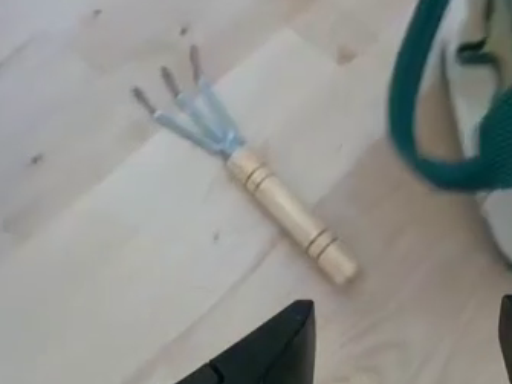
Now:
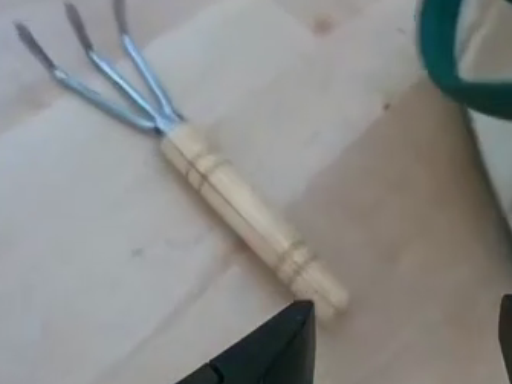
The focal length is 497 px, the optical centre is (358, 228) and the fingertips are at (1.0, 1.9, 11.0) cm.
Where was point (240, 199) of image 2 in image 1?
[282, 201]
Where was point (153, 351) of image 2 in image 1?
[226, 306]
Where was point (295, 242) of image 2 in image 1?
[321, 231]
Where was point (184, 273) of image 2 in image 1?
[244, 253]
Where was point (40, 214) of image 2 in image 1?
[149, 216]
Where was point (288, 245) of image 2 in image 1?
[316, 233]
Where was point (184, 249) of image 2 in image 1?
[244, 237]
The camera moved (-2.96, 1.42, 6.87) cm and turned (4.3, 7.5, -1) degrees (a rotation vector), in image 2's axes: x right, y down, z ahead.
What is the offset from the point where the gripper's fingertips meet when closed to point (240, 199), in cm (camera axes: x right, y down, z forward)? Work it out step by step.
Same point in image 1: (282, 201)
Lens distortion: small
Corrected for the turn = (282, 201) rotated by (-4.3, -7.5, 1) degrees = (214, 236)
Shift in y = 236 − 199 = 37 px
Pixels from centre = 236 − 228 = 8 px
Depth = (focal length × move down − pixels from centre × move ahead) / shift = (497 × 1.42 − 8 × 6.87) / 37 = (705.74 − 54.96) / 37 = 650.78 / 37 = 17.6 cm
Right of the camera = (x − centre x) × depth / focal length = (240 − 358) × 17.6 / 497 = -4.2 cm
Down from the camera = (y − centre y) × depth / focal length = (199 − 228) × 17.6 / 497 = -1.0 cm
From the fingertips = (right, down, depth) − fingertips = (-4.2, -1.0, 17.6) − (1.0, 1.9, 11.0) = (-5.2, -2.9, 6.6) cm
Between the fingers? no
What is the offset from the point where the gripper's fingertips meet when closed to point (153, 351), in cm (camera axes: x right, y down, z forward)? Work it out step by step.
Same point in image 1: (226, 306)
Lens distortion: small
Corrected for the turn = (226, 306) rotated by (-4.3, -7.5, 1) degrees = (149, 346)
Shift in y = 346 − 351 = -5 px, too small to triangulate
Depth by eye ≈ 16.2 cm
Right of the camera = (x − centre x) × depth / focal length = (153 − 358) × 16.2 / 497 = -6.7 cm
Down from the camera = (y − centre y) × depth / focal length = (351 − 228) × 16.2 / 497 = 4.0 cm
From the fingertips = (right, down, depth) − fingertips = (-6.7, 4.0, 16.2) − (1.0, 1.9, 11.0) = (-7.7, 2.1, 5.2) cm
Between the fingers? no
